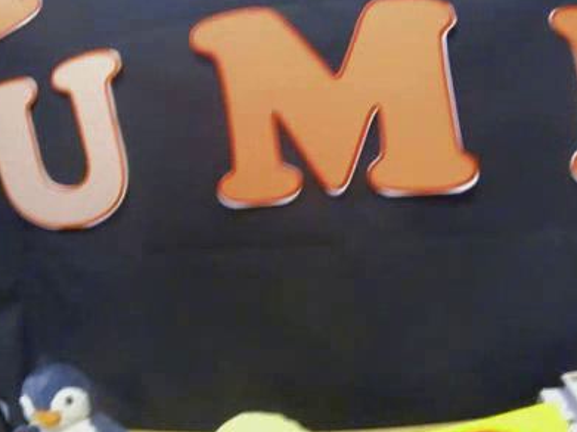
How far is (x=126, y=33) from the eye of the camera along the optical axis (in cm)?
68.7

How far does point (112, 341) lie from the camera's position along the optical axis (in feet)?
2.716

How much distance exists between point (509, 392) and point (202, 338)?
1.750 ft

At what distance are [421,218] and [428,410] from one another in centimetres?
35.9

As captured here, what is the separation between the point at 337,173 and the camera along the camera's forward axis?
0.677m

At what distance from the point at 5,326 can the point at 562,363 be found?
1112 mm

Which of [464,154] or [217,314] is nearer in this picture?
[464,154]

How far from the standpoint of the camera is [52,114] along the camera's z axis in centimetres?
74.4

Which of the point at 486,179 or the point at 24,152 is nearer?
the point at 486,179

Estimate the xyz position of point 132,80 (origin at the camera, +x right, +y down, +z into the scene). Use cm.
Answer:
(-23.0, -25.0, 70.3)

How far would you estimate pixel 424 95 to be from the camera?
629mm

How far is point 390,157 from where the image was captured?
658mm

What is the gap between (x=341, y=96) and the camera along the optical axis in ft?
2.135

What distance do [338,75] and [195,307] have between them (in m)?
0.471

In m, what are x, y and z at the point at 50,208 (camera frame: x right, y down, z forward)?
(-0.418, -0.025, 0.791)

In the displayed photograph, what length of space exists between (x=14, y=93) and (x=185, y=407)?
2.440 feet

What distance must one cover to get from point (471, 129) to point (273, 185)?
29.8 centimetres

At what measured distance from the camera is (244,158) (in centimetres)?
69.8

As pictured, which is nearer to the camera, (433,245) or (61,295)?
(433,245)

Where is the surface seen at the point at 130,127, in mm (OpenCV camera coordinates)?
(-239, -165, 723)

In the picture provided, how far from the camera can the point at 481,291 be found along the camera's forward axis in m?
0.673
